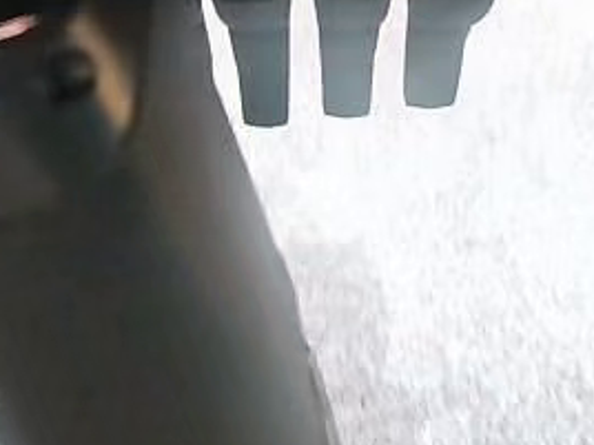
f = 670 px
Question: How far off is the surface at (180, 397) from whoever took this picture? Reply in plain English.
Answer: In this image, the depth of the surface at (180, 397) is roughly 8.0 cm.

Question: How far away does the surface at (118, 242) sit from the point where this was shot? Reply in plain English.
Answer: From the lens, the surface at (118, 242) is about 6.7 cm away.

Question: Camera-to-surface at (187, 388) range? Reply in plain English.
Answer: The distance from the camera to the surface at (187, 388) is 8.0 cm.

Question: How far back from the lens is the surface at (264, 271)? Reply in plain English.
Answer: The surface at (264, 271) is at a depth of 8.6 cm.

